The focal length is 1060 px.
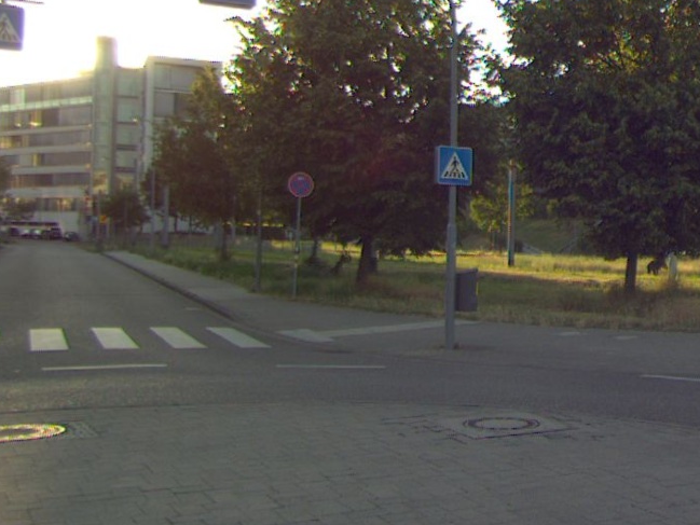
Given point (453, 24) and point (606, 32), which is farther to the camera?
point (453, 24)

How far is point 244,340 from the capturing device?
18457 mm

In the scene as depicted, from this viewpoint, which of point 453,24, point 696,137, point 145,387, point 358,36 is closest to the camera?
point 145,387

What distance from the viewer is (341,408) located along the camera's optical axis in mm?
10387

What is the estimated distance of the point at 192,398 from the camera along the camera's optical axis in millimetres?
11345

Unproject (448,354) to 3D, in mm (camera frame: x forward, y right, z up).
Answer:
(16491, 1506, -1346)

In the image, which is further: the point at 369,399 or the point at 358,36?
the point at 358,36

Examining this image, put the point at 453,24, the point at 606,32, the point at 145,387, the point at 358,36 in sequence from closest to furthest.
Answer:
1. the point at 145,387
2. the point at 606,32
3. the point at 358,36
4. the point at 453,24

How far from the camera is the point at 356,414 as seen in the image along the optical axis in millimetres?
9889

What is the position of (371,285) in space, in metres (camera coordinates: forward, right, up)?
(29.62, 0.63, -0.60)

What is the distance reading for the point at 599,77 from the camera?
2328 centimetres

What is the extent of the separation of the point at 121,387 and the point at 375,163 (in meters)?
17.3

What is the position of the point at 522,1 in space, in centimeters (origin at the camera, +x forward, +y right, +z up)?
(2318, 373, 554)

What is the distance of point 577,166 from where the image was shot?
872 inches

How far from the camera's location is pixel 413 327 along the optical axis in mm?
19889

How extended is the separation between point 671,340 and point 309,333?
6567mm

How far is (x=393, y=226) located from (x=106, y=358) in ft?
49.4

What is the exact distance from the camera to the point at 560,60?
925 inches

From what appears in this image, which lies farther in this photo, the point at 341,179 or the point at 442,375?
the point at 341,179

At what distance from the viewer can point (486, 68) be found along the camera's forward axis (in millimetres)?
25055

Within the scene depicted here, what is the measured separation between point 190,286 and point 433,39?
961 centimetres

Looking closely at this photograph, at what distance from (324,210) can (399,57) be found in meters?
4.95

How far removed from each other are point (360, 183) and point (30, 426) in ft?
67.3
